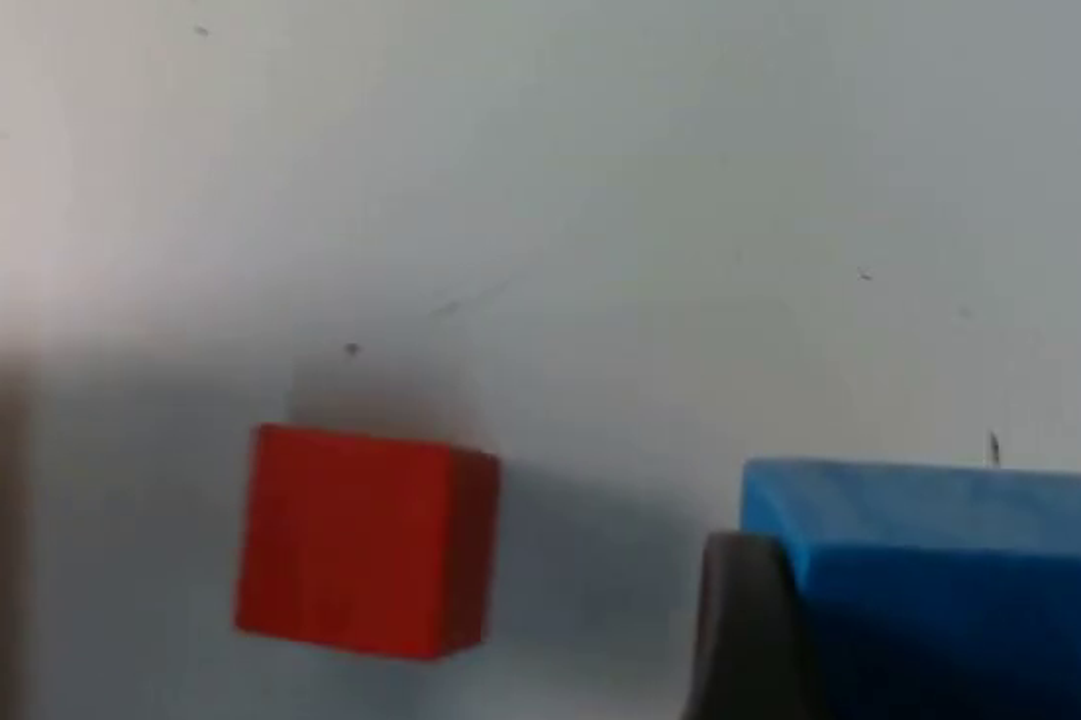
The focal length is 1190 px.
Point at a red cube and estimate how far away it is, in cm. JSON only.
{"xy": [371, 530], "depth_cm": 27.8}
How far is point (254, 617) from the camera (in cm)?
28.0
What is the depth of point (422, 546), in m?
0.276
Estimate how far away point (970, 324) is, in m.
0.310
